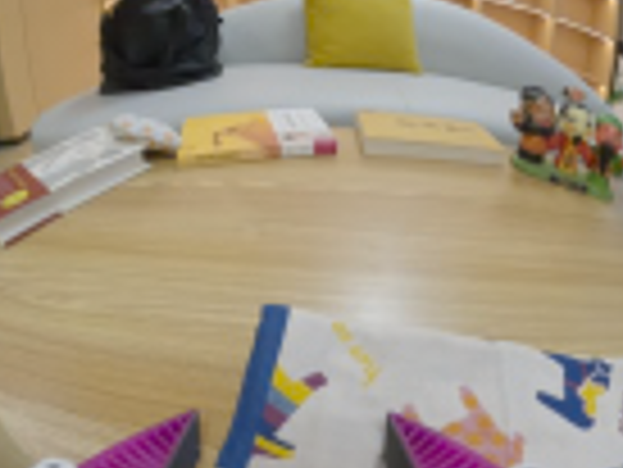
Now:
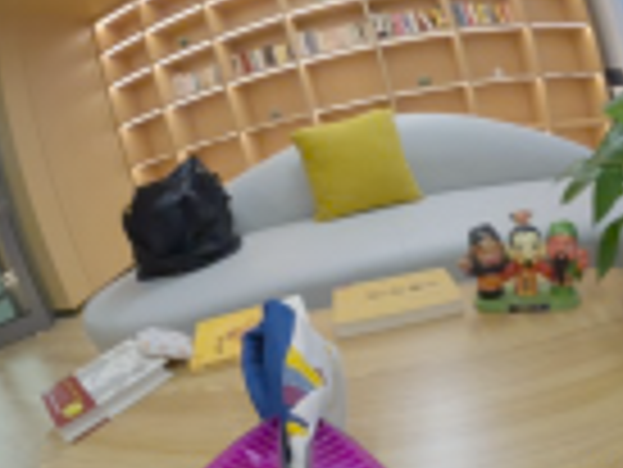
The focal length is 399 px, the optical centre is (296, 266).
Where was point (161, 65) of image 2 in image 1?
out of view
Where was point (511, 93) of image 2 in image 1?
[517, 19]
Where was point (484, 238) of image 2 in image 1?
[539, 97]
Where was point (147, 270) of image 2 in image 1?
[113, 84]
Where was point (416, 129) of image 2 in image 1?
[429, 10]
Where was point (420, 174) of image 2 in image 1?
[423, 52]
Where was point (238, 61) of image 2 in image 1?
out of view
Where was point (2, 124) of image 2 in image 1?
out of view
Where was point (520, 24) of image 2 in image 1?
out of view
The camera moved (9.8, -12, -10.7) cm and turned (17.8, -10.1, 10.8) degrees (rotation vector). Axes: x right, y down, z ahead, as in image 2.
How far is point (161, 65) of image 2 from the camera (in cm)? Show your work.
Same point in image 1: out of view, so can't triangulate
Estimated depth ≈ 269.9 cm
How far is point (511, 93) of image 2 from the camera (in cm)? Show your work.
Same point in image 1: (517, 19)
Lens distortion: too large to triangulate
Estimated depth ≈ 246.0 cm
